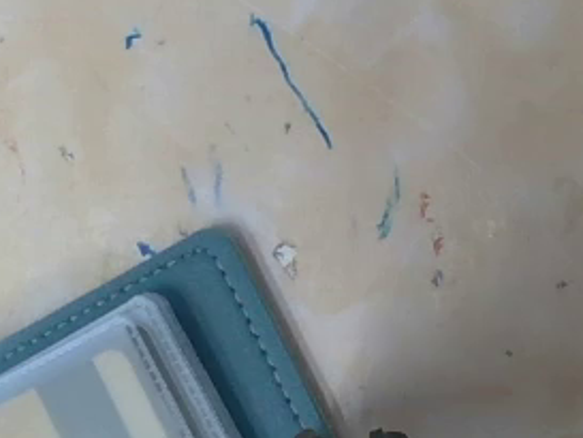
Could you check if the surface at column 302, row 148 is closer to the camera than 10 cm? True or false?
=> false
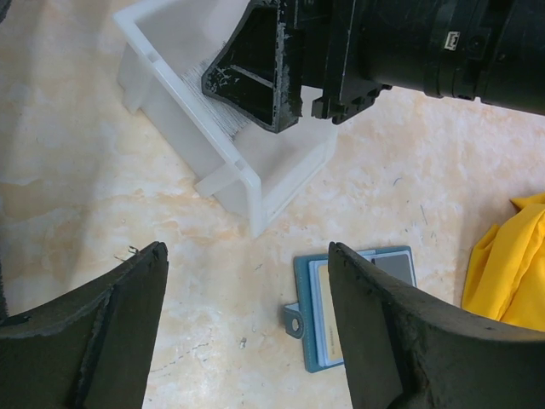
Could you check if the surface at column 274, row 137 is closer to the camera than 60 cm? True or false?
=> true
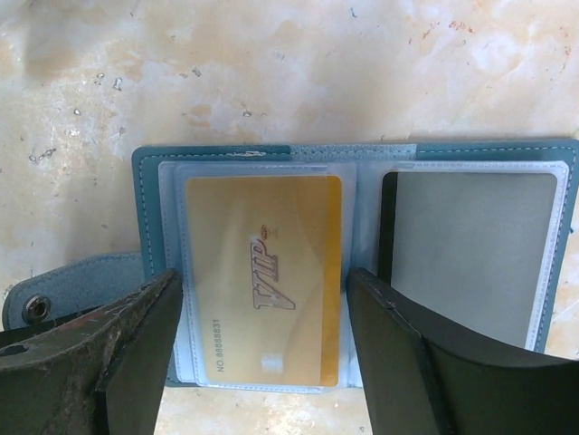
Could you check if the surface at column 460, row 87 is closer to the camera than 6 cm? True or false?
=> false
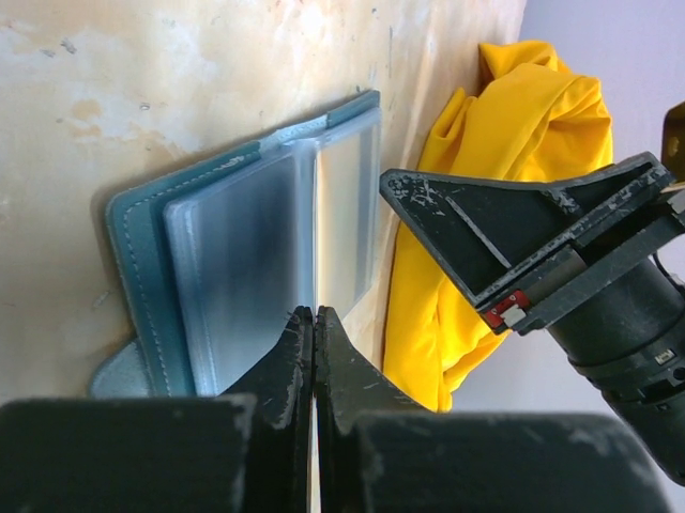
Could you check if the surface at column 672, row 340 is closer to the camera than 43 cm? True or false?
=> true
